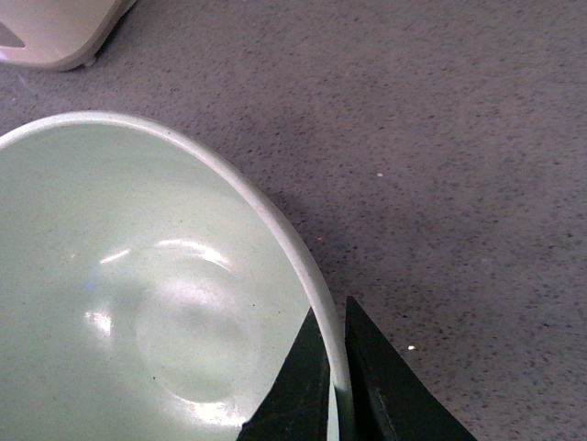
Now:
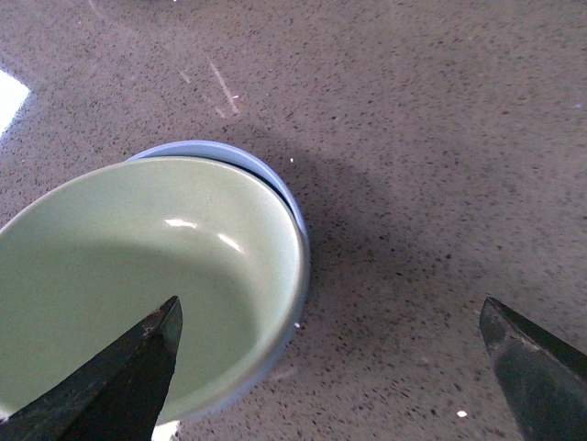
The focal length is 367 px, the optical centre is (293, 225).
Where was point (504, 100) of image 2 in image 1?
[379, 119]
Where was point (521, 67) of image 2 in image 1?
[387, 92]
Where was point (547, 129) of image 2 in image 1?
[412, 136]
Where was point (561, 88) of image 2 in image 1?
[418, 105]
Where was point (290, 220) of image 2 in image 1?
moved
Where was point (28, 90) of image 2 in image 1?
out of view
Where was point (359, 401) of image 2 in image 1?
hidden
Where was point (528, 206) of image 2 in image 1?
[408, 198]
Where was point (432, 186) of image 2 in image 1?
[333, 194]
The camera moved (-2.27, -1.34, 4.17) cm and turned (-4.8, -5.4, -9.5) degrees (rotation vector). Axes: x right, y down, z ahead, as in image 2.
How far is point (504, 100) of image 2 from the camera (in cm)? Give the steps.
Match in image 1: (379, 119)
Lens distortion: small
Without the rotation = (379, 119) rotated by (4.8, 5.4, 9.5) degrees = (439, 101)
Parallax in x = 439 − 504 = -65 px
Pixels from centre = 439 − 293 = 146 px
Depth = (focal length × move right − pixels from centre × move ahead) ÷ parallax = (367 × (-2.27) − 146 × 4.17) ÷ (-65) = (-833.09 − 608.82) ÷ (-65) = -1441.91 ÷ (-65) = 22.2 cm
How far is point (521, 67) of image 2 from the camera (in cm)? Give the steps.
Match in image 1: (387, 92)
Lens distortion: small
Without the rotation = (387, 92) rotated by (4.8, 5.4, 9.5) degrees = (454, 73)
Parallax in x = 454 − 521 = -67 px
Pixels from centre = 454 − 293 = 161 px
Depth = (focal length × move right − pixels from centre × move ahead) ÷ parallax = (367 × (-2.27) − 161 × 4.17) ÷ (-67) = (-833.09 − 671.37) ÷ (-67) = -1504.46 ÷ (-67) = 22.5 cm
